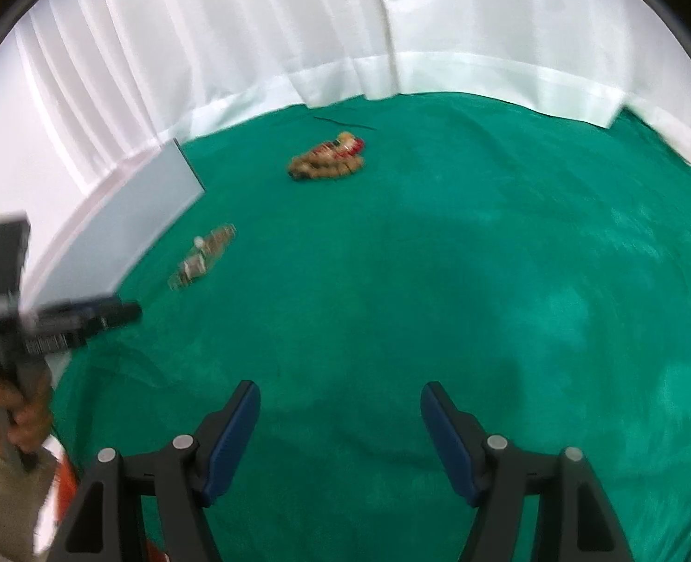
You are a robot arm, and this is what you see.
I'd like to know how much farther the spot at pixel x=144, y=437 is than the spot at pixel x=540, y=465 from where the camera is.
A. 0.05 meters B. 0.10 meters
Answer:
B.
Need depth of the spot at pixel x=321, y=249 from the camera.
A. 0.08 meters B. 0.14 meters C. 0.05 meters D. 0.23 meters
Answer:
D.
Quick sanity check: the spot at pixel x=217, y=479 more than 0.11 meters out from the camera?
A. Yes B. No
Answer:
B.
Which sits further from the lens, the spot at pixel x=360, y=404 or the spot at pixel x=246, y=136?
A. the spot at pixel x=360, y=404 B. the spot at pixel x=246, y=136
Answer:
B.
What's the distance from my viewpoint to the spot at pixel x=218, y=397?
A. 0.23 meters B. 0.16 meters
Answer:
B.
